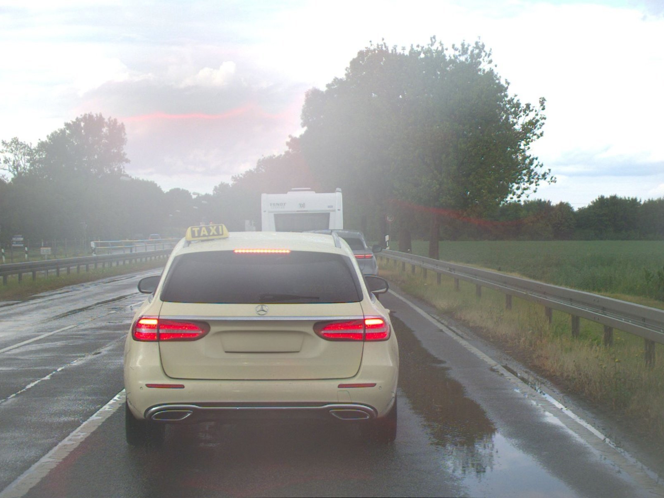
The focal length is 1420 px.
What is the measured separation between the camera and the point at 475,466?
8.70m

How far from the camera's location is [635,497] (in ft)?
26.2

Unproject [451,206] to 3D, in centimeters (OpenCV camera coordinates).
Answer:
(594, -210, 7065)

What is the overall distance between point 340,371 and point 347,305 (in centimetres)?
41

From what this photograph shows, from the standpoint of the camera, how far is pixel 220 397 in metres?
8.64

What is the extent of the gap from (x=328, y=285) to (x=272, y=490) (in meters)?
1.29

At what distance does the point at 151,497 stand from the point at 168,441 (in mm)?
619

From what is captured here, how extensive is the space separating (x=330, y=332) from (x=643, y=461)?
7.48 ft

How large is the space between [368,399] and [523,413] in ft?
10.9

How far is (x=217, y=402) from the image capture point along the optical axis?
28.3ft

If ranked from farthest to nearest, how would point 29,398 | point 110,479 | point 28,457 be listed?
point 29,398
point 28,457
point 110,479

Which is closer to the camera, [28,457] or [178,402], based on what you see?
[178,402]

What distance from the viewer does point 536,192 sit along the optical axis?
70.1 meters

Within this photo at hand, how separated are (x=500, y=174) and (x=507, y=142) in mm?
4065

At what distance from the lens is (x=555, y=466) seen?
29.6ft

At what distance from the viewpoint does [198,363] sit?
343 inches

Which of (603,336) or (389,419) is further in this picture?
(603,336)

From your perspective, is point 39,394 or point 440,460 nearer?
point 440,460

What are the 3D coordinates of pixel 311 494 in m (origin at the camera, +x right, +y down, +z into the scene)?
(-0.12, 1.42, 8.29)

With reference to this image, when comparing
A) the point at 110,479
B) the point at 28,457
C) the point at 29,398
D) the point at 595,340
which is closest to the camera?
the point at 110,479

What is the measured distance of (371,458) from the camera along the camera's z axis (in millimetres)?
9075

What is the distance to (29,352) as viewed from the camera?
17873 millimetres

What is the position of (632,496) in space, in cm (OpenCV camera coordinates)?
(170, 139, 801)
